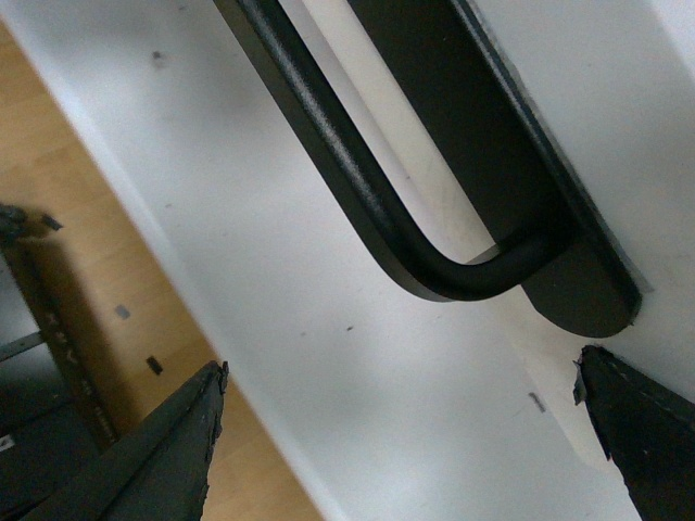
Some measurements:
Judge whether the spot at 359,382 lies more than 170 mm away from the camera. True or false?

True.

Kindly provide the distance between the spot at 14,160 and the spot at 401,256.

Around 1121 mm.

what is distance of the spot at 675,226 to the camera

Around 70 mm.

Is the spot at 248,310 more distant from the camera than 400 mm? True or false?

False.

Let me know the depth of the spot at 14,160.

Around 910 mm.

